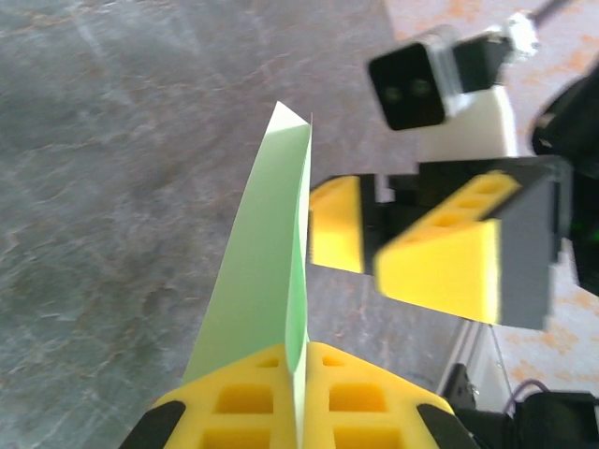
What is the distance between the camera and the surface at column 361, row 80 in cm?
Answer: 43.1
Estimate the distance between the camera and the folded green paper near column 265, row 267. Answer in cm.
Answer: 10.7
If I drew a straight line from the surface at column 171, row 367 to the surface at column 361, row 80, how long would it be in cm?
Answer: 37.4
Verify: the surface at column 494, row 63 has smaller depth from the camera than the surface at column 237, row 47.
Answer: yes
depth from camera for the surface at column 120, row 75
Answer in cm.
Answer: 19.0
Does the surface at column 354, row 54 or the surface at column 171, row 367 sit farther from the camera?
Answer: surface at column 354, row 54
Estimate the distance between the camera and the surface at column 531, row 323. Answer in cm.
Answer: 13.0
Find the real distance, not the image one, between the folded green paper near column 265, row 267 and the surface at column 494, row 63. Answer in cm.
Answer: 14.5
